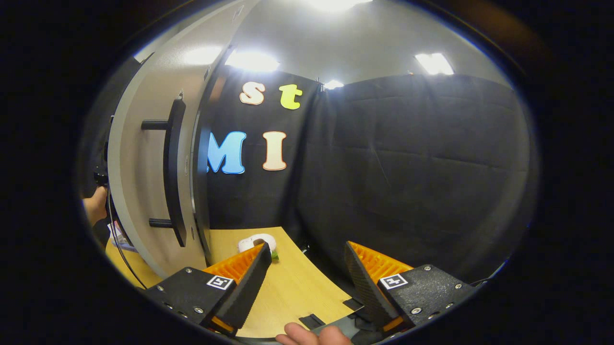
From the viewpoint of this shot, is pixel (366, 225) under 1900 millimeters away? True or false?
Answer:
true
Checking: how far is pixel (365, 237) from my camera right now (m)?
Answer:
~0.779 meters
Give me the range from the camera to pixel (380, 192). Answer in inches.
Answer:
~29.5 inches
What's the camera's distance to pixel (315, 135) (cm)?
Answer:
~111.1 centimeters
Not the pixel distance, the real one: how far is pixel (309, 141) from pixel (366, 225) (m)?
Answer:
~0.781 meters
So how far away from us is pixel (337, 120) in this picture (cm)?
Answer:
~100.7 centimeters
